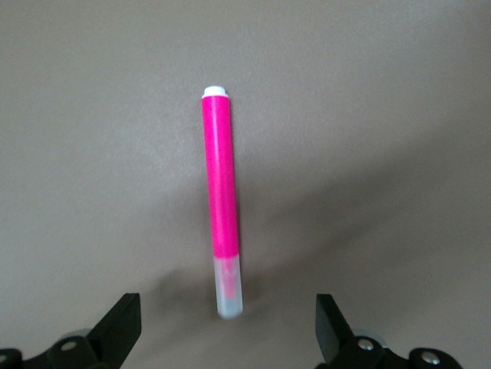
Query: Next: overall length of the pink marker. Give it in inches.
Result: Roughly 5 inches.
